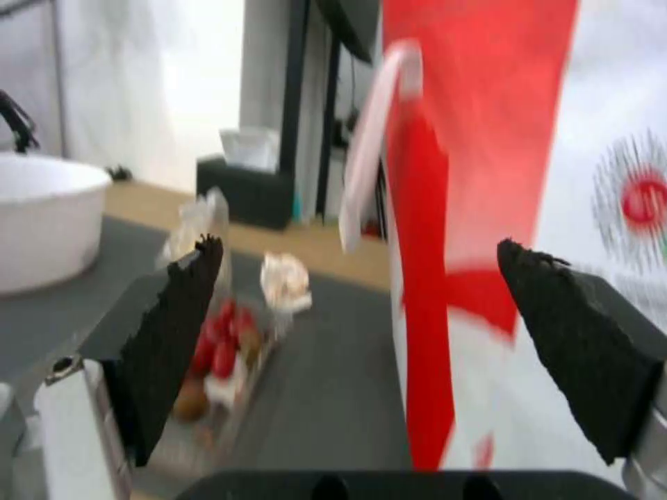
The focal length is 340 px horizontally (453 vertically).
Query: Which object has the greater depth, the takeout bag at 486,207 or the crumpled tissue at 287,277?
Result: It's the crumpled tissue.
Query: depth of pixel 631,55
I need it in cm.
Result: Approximately 14.9 centimeters.
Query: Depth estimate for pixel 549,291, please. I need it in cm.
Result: Roughly 9.4 centimeters.
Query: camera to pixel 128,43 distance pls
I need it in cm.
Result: The depth is 90.0 centimeters.
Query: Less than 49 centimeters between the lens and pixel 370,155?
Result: Yes
